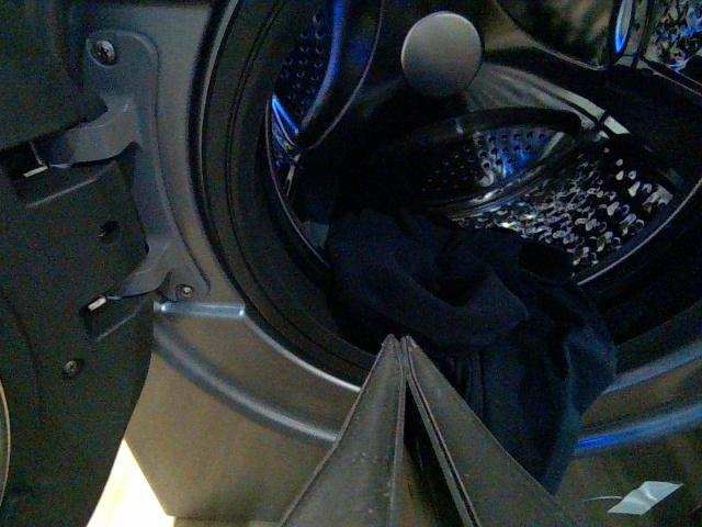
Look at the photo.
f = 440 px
**Depth of the door hinge at (x=122, y=144) from the viewer in m? Digits only.**
0.207

**The spot at (x=133, y=248) vs the spot at (x=51, y=184), which is nearer the lens?**
spot at (x=51, y=184)

**how much further back is the spot at (x=551, y=412) compared to the spot at (x=190, y=144)
Measure in m. Digits only.**
0.084

